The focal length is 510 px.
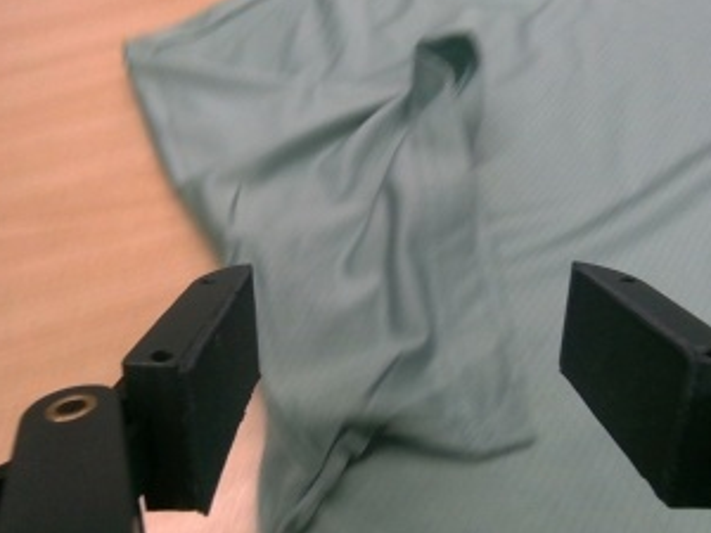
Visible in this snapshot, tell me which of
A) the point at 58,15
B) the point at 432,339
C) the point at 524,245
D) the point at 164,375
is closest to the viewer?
the point at 164,375

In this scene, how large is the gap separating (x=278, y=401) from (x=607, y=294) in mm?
97

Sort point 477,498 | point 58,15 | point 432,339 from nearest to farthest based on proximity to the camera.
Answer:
1. point 477,498
2. point 432,339
3. point 58,15

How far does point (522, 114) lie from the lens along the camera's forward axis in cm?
21.7

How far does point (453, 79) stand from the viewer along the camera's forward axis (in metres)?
0.193

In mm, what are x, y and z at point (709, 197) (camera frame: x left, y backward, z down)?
(-132, -190, -26)

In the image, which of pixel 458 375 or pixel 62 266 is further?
pixel 62 266

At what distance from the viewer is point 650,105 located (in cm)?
21.8

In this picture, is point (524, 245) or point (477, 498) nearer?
point (477, 498)

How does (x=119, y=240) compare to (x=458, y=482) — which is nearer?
(x=458, y=482)

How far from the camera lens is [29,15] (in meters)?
0.272

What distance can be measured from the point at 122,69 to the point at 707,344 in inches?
10.22

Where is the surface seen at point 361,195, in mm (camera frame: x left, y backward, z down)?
(-2, -197, -27)

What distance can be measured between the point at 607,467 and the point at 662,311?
0.270ft

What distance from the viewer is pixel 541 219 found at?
0.614ft

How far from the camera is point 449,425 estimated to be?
143 millimetres

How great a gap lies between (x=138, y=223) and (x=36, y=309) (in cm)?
4.5

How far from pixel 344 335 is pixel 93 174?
127 mm

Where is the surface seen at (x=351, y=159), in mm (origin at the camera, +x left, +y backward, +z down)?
(1, -207, -43)

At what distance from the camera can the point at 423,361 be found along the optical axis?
15.4cm

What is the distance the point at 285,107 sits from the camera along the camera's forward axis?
0.738 ft

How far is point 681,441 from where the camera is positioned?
7.0 centimetres
